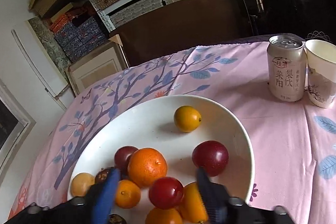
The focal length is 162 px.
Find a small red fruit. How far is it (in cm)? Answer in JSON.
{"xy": [166, 193], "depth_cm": 12.0}
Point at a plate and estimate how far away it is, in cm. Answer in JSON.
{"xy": [243, 134], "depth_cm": 15.7}
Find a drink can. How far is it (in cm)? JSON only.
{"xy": [286, 74], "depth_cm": 15.7}
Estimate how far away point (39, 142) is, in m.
1.065
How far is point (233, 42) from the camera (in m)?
0.381
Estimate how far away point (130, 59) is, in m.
1.094
